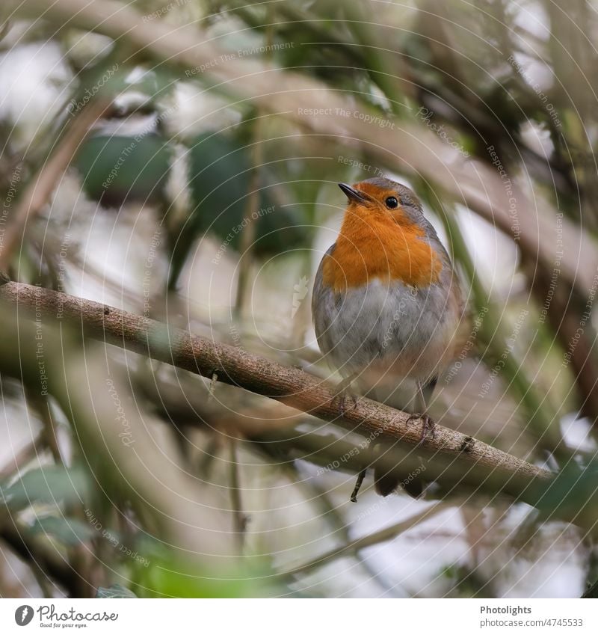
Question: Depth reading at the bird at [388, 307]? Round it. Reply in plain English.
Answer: The distance from the camera to the bird at [388, 307] is 47 centimeters.

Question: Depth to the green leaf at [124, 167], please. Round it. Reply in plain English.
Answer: Relative to the camera, the green leaf at [124, 167] sits at a depth of 41 centimeters.

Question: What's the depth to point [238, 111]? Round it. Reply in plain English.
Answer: The range from the camera to point [238, 111] is 43 centimeters.

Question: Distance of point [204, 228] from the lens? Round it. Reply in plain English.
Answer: The camera is separated from point [204, 228] by 42 centimeters.

